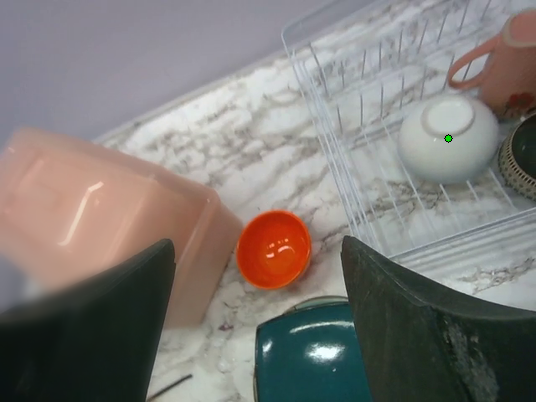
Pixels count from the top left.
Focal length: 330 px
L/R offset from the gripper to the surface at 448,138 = 212 millimeters to the right
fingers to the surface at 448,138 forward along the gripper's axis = 215 millimeters
